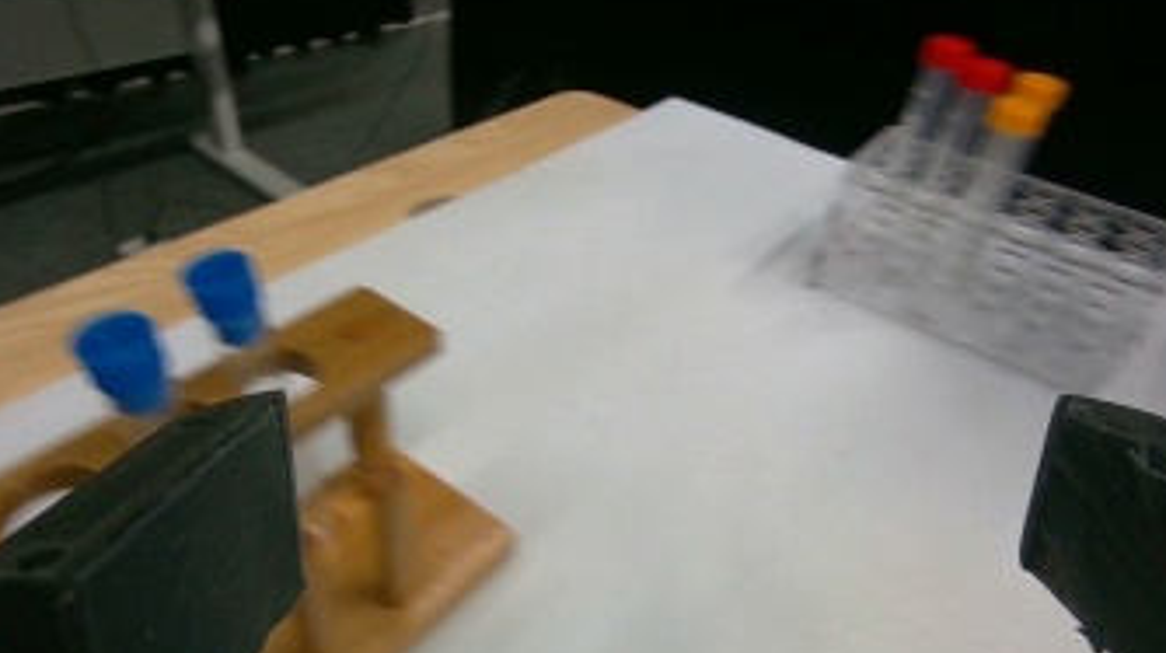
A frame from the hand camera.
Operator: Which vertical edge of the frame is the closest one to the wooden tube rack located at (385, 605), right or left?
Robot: left
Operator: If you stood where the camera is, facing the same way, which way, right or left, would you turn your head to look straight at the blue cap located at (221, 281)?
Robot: left
